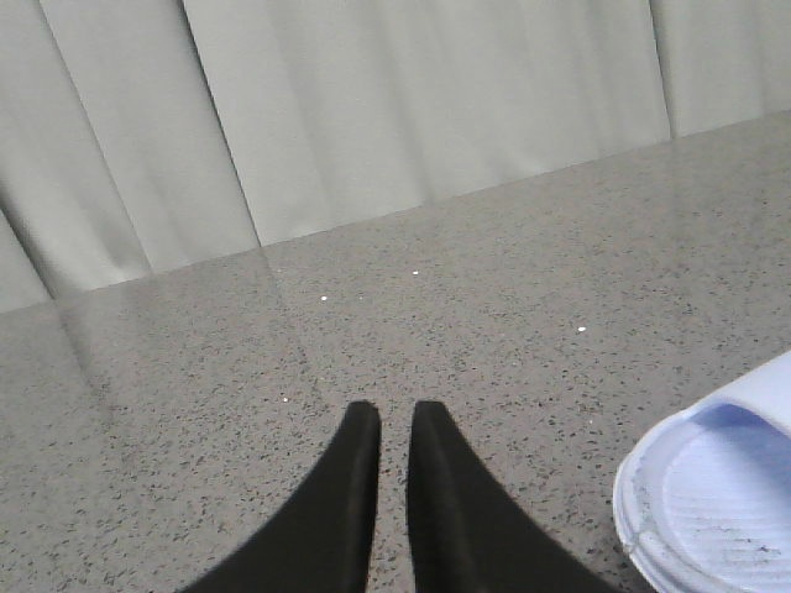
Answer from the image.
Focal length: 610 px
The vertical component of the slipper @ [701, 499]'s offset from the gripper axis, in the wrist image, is 5.4 cm down.
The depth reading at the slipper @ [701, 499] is 18.0 cm.
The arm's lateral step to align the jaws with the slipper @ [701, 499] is 9.0 cm to the right.
